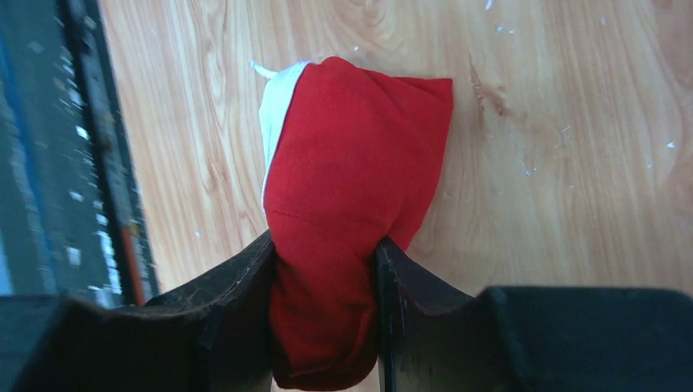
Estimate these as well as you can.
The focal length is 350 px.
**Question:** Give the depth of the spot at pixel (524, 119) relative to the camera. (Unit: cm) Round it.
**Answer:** 14 cm

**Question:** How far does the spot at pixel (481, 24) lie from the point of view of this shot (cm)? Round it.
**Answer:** 14 cm

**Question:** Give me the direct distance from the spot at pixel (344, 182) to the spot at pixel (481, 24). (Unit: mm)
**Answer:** 86 mm

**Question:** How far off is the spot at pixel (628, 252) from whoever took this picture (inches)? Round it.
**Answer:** 5 in

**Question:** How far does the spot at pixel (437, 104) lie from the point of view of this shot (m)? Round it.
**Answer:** 0.13 m

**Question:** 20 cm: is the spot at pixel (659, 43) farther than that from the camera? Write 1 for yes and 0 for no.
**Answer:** 0

